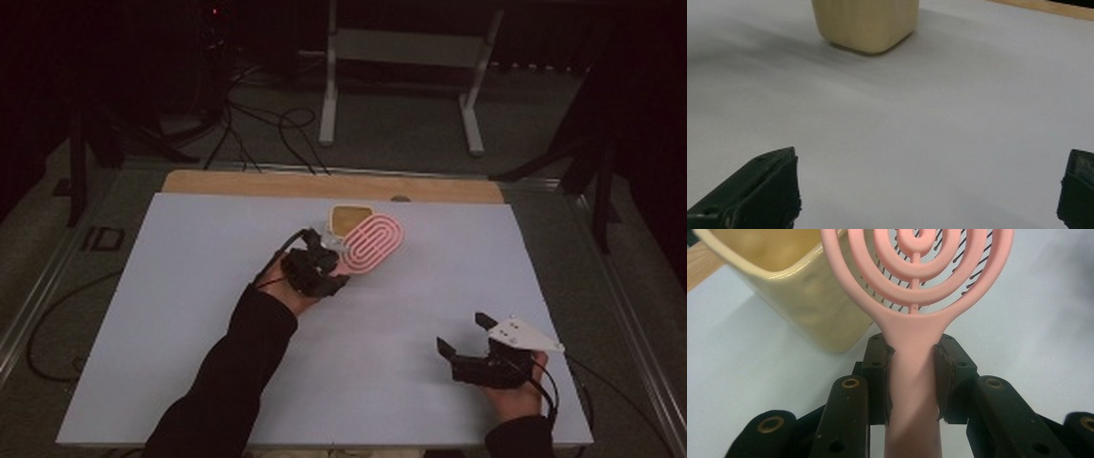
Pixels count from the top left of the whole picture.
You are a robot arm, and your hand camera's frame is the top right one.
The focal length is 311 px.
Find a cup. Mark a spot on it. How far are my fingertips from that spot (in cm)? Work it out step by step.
Where the fingertips would meet: at (921, 165), depth ≈ 11.2 cm
Cup: at (864, 10), depth ≈ 25.5 cm
Ahead = object depth - fingertip depth = 25.5 - 11.2 = 14.3 cm
Right of the fingertips ≈ -3.6 cm
Down from the fingertips ≈ -12.0 cm
Distance = sqrt(ahead^2 + right^2 + down^2) = sqrt(14.3^2 + (-3.6)^2 + (-12.0)^2) = 19.0 cm
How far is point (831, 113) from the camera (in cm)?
23.3
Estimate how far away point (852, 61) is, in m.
0.287
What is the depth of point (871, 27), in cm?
26.6
